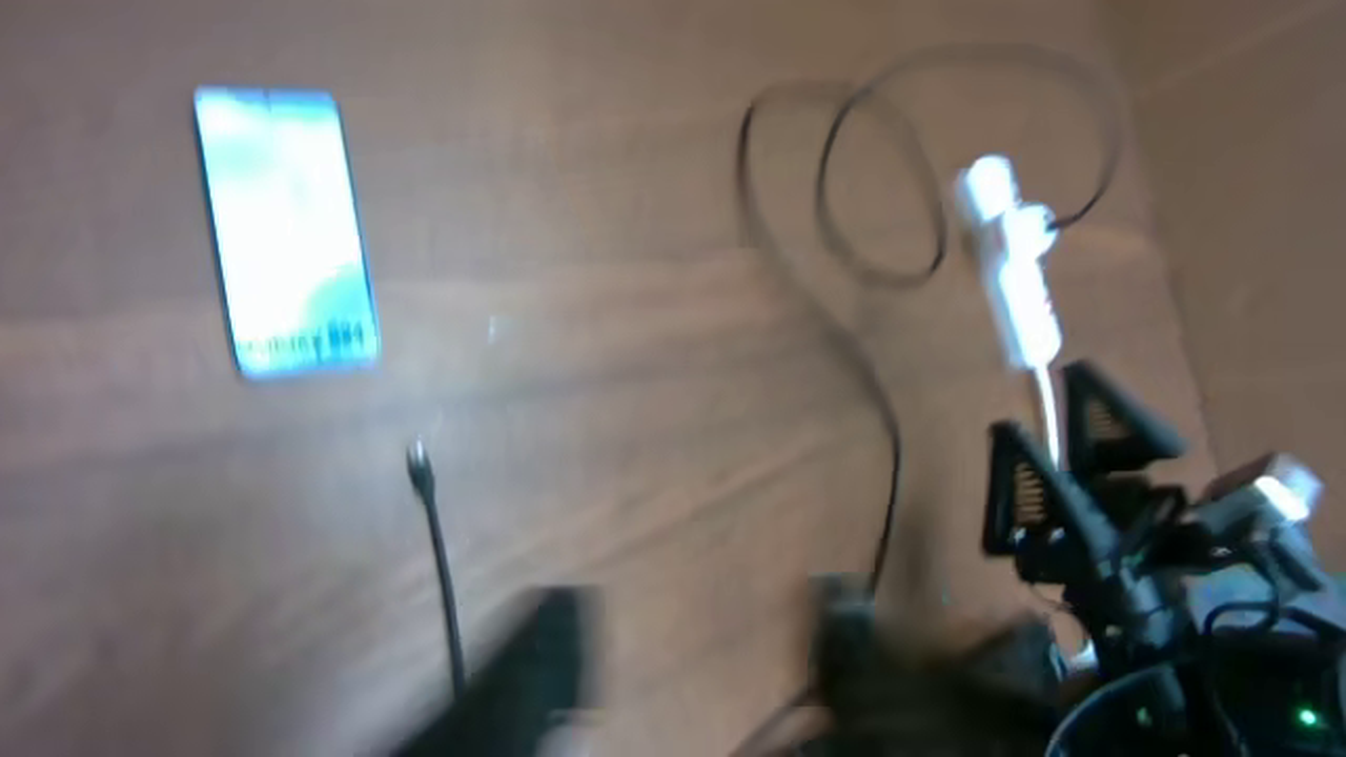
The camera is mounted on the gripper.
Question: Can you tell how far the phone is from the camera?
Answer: Around 38.8 centimeters

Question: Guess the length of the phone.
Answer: Around 17.1 centimeters

